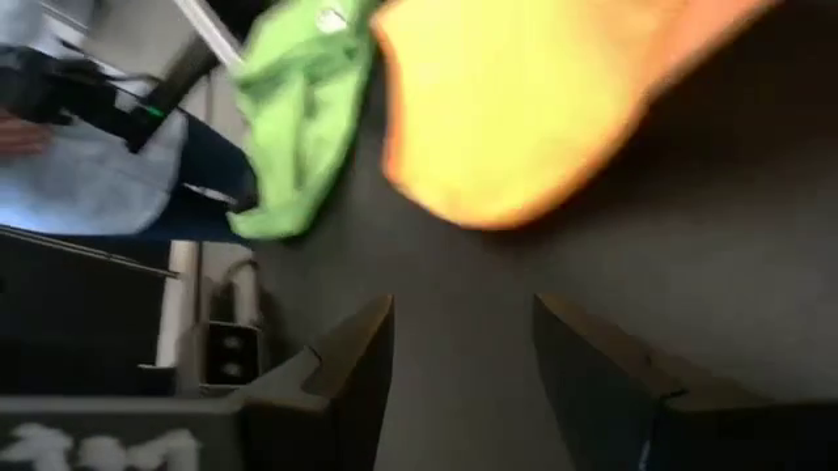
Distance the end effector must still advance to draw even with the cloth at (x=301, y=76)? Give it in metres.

Roughly 0.264 m ahead of the tips.

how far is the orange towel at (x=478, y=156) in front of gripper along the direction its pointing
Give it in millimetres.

About 92 mm, forward only.

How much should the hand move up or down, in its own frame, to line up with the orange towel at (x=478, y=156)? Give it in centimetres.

Go 2.4 cm up.

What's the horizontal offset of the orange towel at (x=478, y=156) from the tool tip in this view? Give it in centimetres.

Close to 1.4 cm right.

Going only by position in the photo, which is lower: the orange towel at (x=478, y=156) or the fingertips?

The fingertips are lower in the photo.

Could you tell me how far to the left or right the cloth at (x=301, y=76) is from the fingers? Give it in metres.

Around 0.106 m left.

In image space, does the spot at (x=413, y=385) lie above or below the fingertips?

The spot at (x=413, y=385) appears below the fingertips in the picture.

